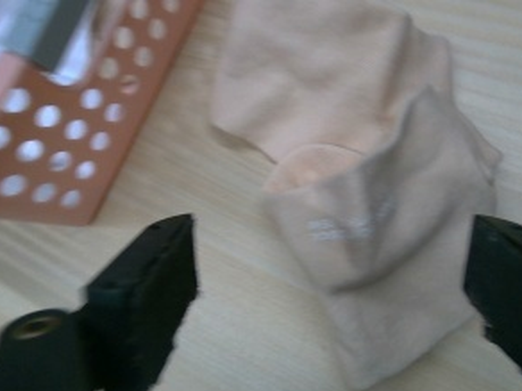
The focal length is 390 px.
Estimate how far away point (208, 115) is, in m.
0.20
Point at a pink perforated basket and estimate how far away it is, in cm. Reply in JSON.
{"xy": [22, 163], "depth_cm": 14.5}
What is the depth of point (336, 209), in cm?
15.6
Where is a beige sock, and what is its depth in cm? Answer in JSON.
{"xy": [335, 86], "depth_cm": 17.9}
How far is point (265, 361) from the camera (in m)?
0.17
